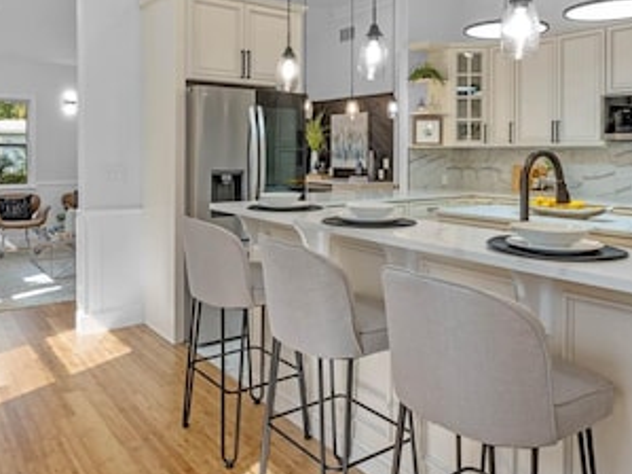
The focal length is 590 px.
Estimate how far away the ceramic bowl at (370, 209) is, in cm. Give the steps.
Edges: (345, 211), (396, 211)
True span ~ 20.8 cm
Span in pixels = 396 - 345 = 51 px
Distance from the camera = focal length * true span / span in pixels = 590 * 20.8 / 51 = 240.6 cm
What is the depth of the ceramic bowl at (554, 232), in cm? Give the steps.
Edges: (511, 231), (586, 238)
True span ~ 22.2 cm
Span in pixels = sqrt((586 - 511)**2 + (238 - 231)**2) = 75 px
Distance from the camera = focal length * true span / span in pixels = 590 * 22.2 / 75 = 174.6 cm
